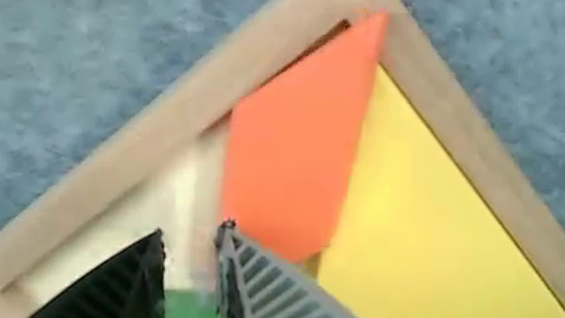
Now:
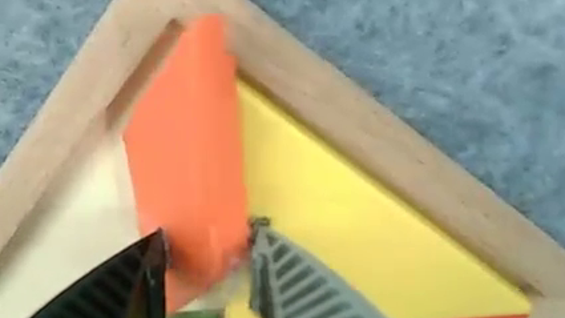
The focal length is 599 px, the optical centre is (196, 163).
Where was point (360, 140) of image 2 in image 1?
[475, 163]
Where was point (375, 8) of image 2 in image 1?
[513, 49]
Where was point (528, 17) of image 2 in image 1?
out of view
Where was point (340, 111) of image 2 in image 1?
[466, 133]
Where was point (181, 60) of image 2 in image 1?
[342, 56]
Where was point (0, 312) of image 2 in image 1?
[77, 263]
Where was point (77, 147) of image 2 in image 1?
[205, 117]
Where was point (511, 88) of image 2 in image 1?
out of view
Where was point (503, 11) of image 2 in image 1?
out of view
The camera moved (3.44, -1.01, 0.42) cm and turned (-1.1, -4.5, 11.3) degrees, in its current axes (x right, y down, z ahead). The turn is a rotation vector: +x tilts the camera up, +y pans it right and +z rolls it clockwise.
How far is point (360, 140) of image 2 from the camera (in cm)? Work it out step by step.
Same point in image 1: (475, 163)
Lens distortion: small
With the camera's turn undone = (475, 163) rotated by (1.1, 4.5, -11.3) degrees = (528, 90)
Shift in x = 528 - 360 = 168 px
Pixels from centre = 528 - 196 = 332 px
Depth = (focal length · move right - pixels from centre · move ahead) / shift = (599 · 3.44 - 332 · 0.42) / 168 = (2060.56 - 139.44) / 168 = 1921.12 / 168 = 11.4 cm
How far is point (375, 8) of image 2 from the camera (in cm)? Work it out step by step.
Same point in image 1: (513, 49)
Lens distortion: small
With the camera's turn undone = (513, 49) rotated by (1.1, 4.5, -11.3) degrees = (546, -36)
Shift in x = 546 - 375 = 171 px
Pixels from centre = 546 - 196 = 350 px
Depth = (focal length · move right - pixels from centre · move ahead) / shift = (599 · 3.44 - 350 · 0.42) / 171 = (2060.56 - 147) / 171 = 1913.56 / 171 = 11.2 cm
